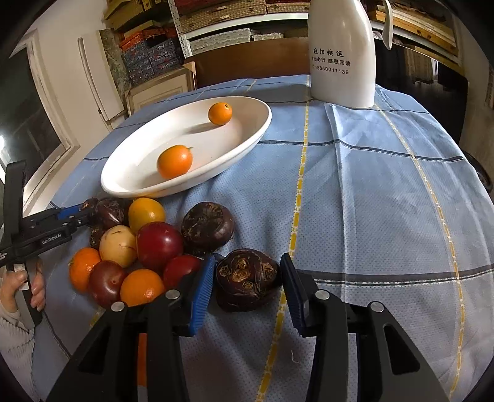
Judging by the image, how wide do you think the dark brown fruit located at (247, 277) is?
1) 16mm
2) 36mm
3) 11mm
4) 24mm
2) 36mm
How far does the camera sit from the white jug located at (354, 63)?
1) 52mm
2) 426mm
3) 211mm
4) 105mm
3) 211mm
